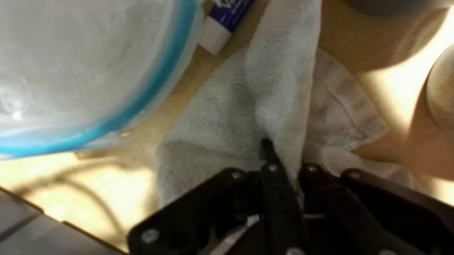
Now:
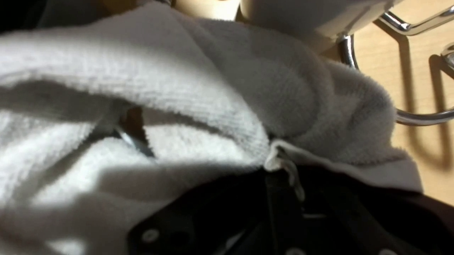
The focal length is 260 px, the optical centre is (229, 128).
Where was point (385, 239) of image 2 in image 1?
on the gripper
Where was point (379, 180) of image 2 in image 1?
moved
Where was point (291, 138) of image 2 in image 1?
moved
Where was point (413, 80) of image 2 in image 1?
out of view
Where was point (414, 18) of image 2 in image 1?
out of view
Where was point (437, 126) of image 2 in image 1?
out of view
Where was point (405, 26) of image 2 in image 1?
out of view
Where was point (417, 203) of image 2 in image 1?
on the gripper
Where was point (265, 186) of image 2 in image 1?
on the gripper
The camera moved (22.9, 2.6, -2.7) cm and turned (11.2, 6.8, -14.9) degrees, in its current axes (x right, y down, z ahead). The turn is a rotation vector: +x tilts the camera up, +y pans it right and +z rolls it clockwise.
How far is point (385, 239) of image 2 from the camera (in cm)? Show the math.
Same point in image 1: it moves with the camera, so can't triangulate
Depth by eye ~ 7.4 cm
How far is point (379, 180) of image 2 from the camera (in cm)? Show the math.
Same point in image 1: it moved, so can't triangulate
Depth by eye ~ 10.9 cm
